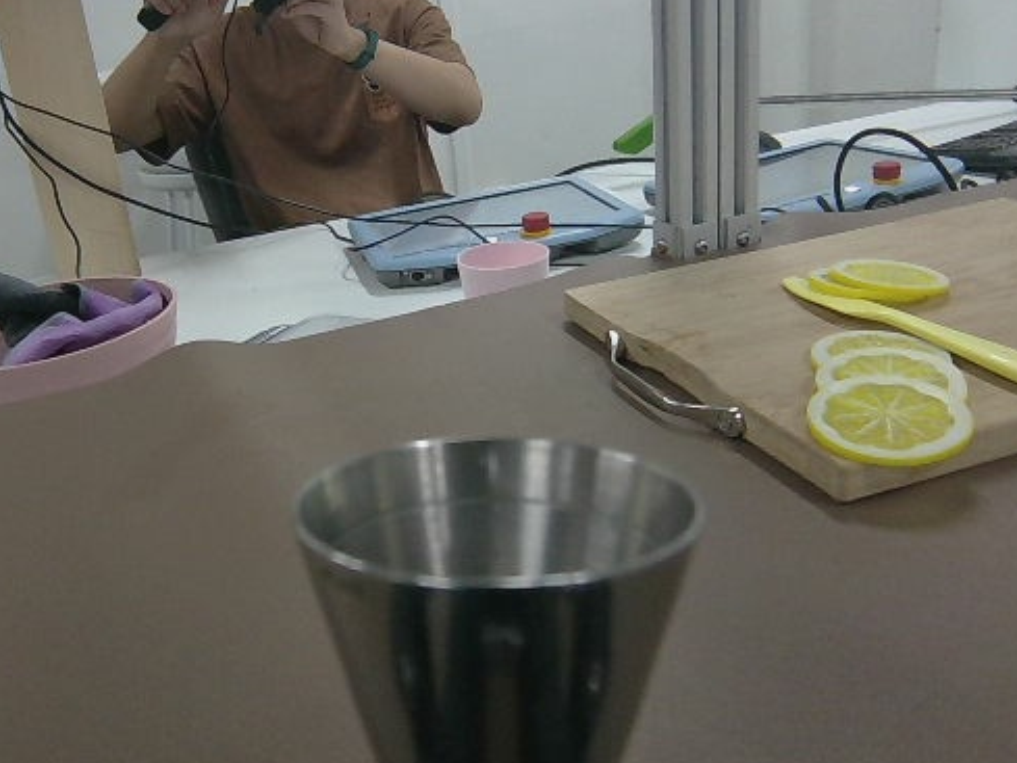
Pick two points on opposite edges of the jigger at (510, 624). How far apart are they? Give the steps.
Physical size: about 5.7 cm
Opposite edges: (329, 624), (664, 624)
Apparent size = 664 - 329 = 335 px
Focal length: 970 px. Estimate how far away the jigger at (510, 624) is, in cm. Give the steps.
Depth = focal length * physical size / apparent size = 970 * 5.7 / 335 = 16.5 cm
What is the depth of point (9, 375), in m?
0.620
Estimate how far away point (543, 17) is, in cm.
257.9
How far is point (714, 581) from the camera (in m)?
0.332
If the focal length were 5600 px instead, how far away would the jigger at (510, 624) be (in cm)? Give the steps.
Depth = focal length * physical size / apparent size = 5600 * 5.7 / 335 = 95.3 cm
